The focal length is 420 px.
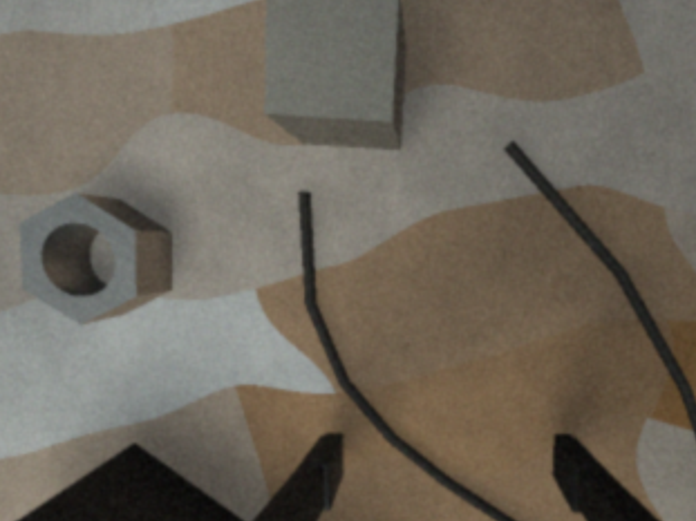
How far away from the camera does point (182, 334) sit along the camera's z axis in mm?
178

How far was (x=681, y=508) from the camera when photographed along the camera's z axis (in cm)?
14.1

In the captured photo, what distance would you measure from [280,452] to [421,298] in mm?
86

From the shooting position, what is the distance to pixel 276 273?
17.0cm

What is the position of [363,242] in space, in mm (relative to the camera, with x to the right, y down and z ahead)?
(7, -6, 163)

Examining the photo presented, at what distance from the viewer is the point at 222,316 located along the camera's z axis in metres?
0.174

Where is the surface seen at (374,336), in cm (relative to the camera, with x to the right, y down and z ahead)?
(1.1, 3.1, 16.3)

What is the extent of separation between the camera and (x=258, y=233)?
0.170 m

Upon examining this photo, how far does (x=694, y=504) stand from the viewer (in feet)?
0.458

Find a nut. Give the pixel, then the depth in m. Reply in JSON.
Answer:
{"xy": [70, 260], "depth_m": 0.175}

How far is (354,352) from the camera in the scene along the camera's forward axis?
6.49 inches

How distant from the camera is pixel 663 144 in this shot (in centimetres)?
14.0
